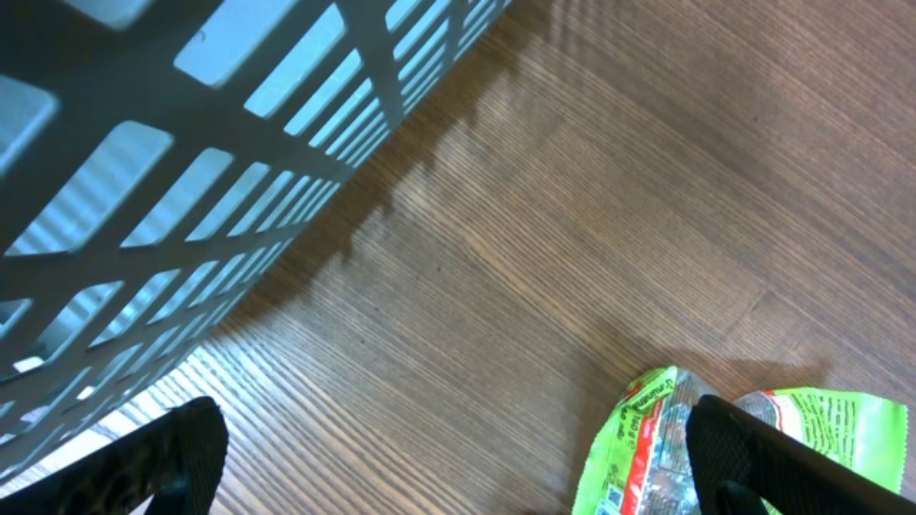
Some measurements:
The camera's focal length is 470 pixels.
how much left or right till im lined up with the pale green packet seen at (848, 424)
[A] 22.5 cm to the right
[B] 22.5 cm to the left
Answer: [A] 22.5 cm to the right
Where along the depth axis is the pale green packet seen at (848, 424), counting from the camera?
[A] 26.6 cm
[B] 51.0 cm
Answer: [A] 26.6 cm
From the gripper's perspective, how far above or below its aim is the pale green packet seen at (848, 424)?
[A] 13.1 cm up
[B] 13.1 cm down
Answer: [B] 13.1 cm down
